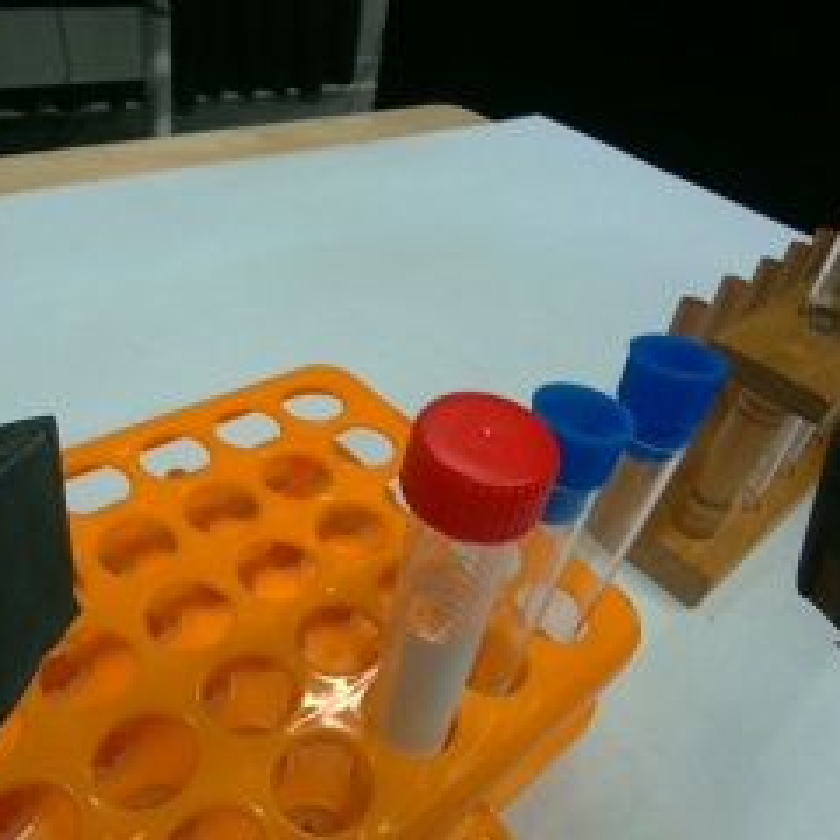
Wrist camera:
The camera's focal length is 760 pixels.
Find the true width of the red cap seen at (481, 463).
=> My estimate is 1.9 cm.
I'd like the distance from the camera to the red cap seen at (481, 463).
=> Roughly 9.9 cm from the viewpoint.
